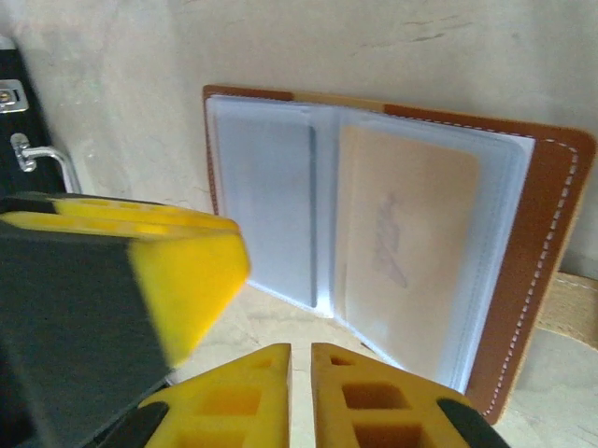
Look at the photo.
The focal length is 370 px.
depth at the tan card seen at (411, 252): 139 mm.
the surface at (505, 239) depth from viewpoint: 115 mm.
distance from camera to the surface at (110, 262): 84 mm.
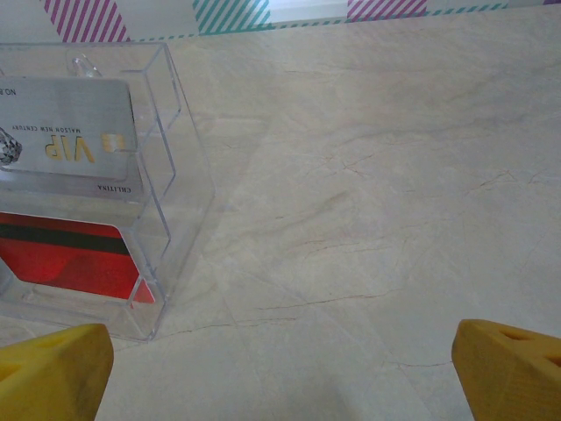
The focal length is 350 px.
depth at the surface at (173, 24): 404 mm.
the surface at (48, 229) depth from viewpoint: 160 mm.
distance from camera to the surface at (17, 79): 161 mm.
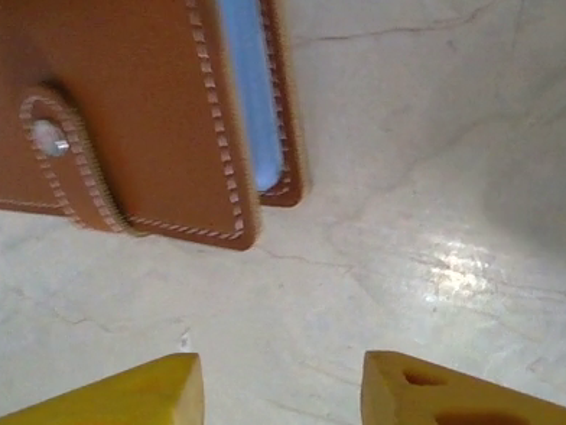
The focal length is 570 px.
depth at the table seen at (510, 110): 99 mm.
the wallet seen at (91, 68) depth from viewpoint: 120 mm.
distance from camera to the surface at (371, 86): 111 mm.
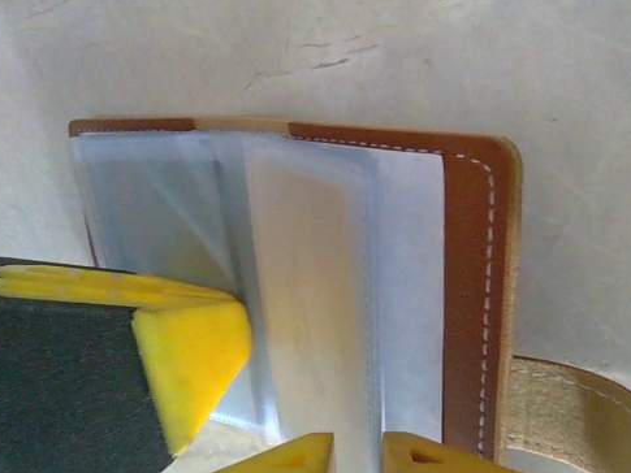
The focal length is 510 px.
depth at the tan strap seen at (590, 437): 109 mm.
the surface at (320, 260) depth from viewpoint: 140 mm.
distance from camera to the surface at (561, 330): 104 mm.
